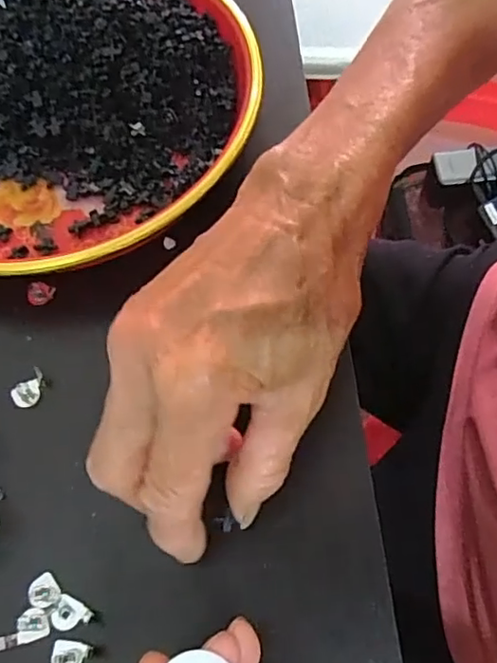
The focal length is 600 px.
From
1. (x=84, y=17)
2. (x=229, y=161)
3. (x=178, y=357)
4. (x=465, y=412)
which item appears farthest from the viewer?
(x=465, y=412)

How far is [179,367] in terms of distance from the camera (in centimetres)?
17.3

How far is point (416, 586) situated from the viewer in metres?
0.399

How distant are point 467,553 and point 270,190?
28.3 cm

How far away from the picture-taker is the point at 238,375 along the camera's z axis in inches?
7.00

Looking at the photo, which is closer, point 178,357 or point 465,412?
point 178,357

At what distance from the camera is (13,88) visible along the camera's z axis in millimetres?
320

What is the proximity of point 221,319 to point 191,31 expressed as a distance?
218mm

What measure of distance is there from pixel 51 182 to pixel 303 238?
18.0cm

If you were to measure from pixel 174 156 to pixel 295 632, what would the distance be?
0.765 feet

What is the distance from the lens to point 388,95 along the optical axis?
0.726 ft

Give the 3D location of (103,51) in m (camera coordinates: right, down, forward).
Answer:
(-0.075, -0.145, 0.317)

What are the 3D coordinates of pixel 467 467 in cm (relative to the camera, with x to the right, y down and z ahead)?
(14.5, 9.0, 38.6)

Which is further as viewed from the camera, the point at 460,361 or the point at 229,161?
the point at 460,361

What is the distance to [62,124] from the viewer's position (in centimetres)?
31.7

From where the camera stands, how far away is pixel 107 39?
0.319 meters

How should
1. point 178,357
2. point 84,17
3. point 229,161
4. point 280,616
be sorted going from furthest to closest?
point 84,17
point 229,161
point 280,616
point 178,357

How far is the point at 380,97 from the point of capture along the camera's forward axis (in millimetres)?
222

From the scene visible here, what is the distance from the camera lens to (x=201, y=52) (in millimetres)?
325

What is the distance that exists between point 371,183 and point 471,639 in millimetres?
297

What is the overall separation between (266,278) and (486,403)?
266mm

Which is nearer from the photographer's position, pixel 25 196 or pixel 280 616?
pixel 280 616

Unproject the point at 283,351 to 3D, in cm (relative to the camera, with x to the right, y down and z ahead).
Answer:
(1.1, 0.7, 18.8)
